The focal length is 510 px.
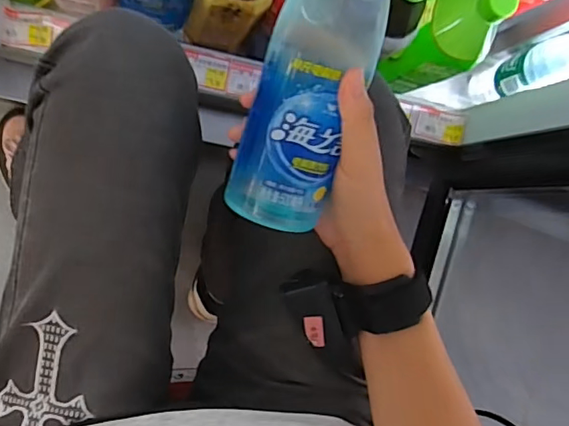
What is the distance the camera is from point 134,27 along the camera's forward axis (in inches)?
13.26

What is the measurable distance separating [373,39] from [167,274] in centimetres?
21.6

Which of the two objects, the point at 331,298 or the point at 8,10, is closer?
the point at 331,298

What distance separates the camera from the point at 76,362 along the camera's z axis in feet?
1.113

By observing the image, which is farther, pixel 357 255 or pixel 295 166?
pixel 357 255

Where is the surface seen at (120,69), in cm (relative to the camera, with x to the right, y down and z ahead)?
(-10.7, -9.3, 32.7)

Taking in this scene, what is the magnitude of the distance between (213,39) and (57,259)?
0.367 metres

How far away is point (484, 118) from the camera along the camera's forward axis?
0.703 metres

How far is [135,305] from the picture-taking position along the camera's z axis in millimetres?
357

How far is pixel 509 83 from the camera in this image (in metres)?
0.716

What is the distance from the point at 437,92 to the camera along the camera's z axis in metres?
0.857

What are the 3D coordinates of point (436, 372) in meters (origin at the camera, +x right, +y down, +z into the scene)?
(0.098, 0.106, 0.348)

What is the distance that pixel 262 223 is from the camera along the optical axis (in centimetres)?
34.2

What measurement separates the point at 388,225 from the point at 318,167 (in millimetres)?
66

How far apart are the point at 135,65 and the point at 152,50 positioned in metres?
0.016

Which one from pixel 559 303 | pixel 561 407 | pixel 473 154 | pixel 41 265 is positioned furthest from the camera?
pixel 561 407

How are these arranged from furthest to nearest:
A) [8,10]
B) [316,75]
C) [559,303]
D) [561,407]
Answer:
[561,407], [559,303], [8,10], [316,75]

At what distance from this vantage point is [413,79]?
0.631 m

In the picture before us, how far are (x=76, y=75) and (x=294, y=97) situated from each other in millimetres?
145

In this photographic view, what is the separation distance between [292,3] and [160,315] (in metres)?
0.244

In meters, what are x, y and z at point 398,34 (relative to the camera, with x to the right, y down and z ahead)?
(0.111, -0.177, 0.548)

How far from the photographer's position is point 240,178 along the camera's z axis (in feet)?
1.093

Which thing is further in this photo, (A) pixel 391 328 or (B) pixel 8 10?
(B) pixel 8 10
